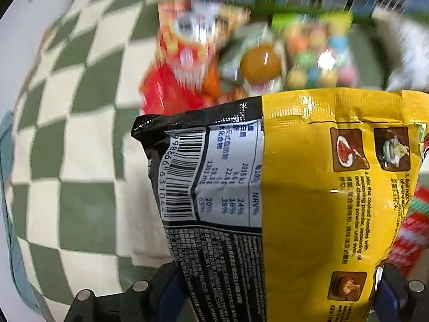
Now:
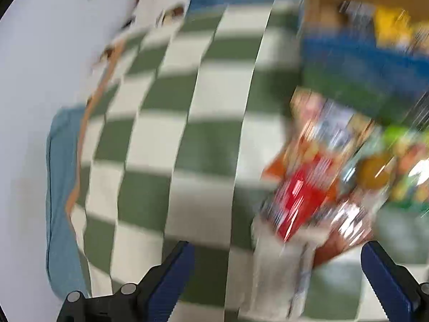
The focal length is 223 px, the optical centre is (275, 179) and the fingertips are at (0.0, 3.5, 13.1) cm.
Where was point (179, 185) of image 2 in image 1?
[73, 124]
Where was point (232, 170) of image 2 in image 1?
[114, 96]
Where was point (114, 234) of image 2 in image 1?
[28, 194]
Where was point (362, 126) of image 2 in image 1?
[232, 15]
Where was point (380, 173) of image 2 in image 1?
[267, 60]
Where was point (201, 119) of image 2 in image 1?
[94, 61]
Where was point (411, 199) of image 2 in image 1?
[317, 82]
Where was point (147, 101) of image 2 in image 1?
[58, 64]
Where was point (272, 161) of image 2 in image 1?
[146, 74]
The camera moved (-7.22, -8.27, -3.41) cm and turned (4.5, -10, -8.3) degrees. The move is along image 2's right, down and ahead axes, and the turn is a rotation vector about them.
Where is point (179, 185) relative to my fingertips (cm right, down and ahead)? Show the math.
In image 1: (73, 124)
Lens distortion: too large to triangulate
Estimated depth ≈ 23.9 cm
Right of the camera ≈ -11.1 cm
Down from the camera ≈ 0.6 cm
From the fingertips = (right, down, depth) − fingertips = (-11.1, 0.6, 23.9) − (0.0, 3.5, 13.1) = (-11.1, -2.9, 10.8) cm
Would the fingertips close on that exact spot? no
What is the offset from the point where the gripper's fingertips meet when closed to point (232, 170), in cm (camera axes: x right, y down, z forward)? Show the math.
In image 1: (114, 96)
Lens distortion: too large to triangulate
Estimated depth ≈ 24.0 cm
Right of the camera = (x − centre x) × depth / focal length = (232 − 275) × 24.0 / 223 = -4.6 cm
Down from the camera = (y − centre y) × depth / focal length = (170 − 179) × 24.0 / 223 = -1.0 cm
From the fingertips = (right, down, depth) − fingertips = (-4.6, -1.0, 24.0) − (0.0, 3.5, 13.1) = (-4.6, -4.5, 10.9) cm
Would the fingertips close on that exact spot? no
